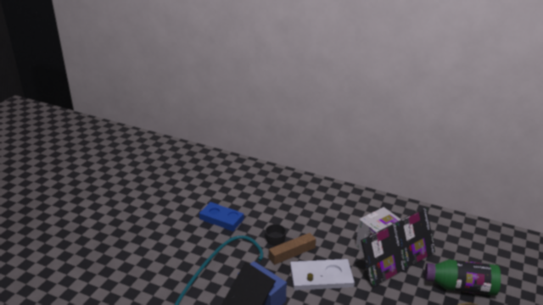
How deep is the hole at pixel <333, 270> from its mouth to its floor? Around 6 mm.
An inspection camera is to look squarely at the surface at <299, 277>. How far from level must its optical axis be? Around 90°.
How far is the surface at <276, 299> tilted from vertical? Around 0°.
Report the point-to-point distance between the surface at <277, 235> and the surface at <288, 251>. Around 69 mm.
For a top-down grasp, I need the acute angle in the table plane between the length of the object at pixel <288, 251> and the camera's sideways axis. Around 31°.
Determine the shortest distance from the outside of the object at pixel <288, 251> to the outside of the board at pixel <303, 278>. Around 17 mm.
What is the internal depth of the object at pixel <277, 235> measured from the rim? Around 19 mm.
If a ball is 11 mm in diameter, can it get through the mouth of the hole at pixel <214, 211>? Yes.
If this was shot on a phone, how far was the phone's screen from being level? Around 58°.
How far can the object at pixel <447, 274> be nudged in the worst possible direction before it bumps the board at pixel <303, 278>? Around 121 mm.
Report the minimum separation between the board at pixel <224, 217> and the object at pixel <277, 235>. Around 62 mm.
